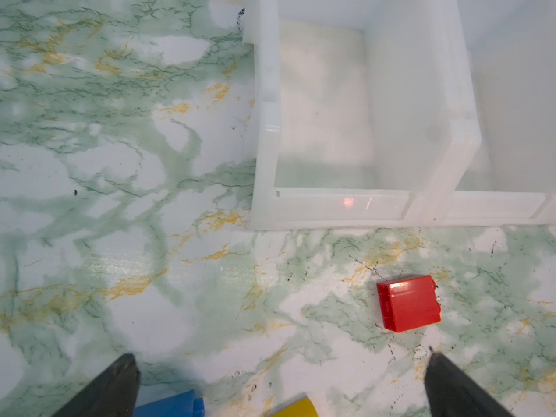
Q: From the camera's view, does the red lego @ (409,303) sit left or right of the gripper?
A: right
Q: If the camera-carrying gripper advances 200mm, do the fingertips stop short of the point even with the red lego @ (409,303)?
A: no
